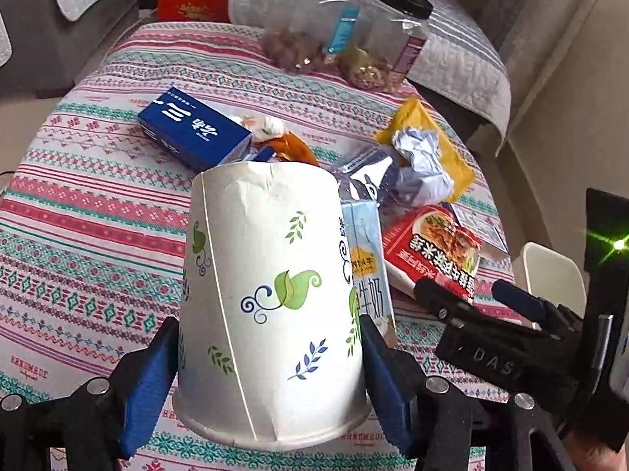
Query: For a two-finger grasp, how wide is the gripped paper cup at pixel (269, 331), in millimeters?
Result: About 58mm.
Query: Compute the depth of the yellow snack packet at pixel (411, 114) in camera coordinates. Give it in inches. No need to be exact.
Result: Roughly 13in.
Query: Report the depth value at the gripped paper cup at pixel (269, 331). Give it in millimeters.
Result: Somewhere near 87mm.
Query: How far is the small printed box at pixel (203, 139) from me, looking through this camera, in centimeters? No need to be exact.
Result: 28cm.
